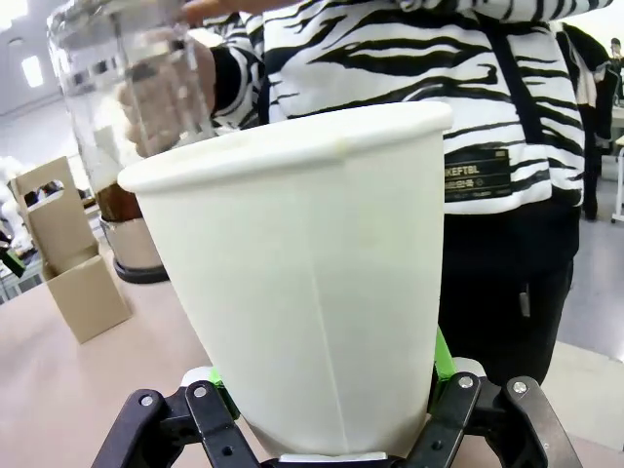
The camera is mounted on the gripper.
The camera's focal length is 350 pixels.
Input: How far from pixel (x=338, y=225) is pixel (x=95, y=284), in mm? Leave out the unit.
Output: 409
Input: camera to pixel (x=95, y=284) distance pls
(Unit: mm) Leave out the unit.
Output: 371
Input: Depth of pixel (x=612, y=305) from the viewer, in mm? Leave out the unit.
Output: 1225
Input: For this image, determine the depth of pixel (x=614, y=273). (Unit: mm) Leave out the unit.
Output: 1430
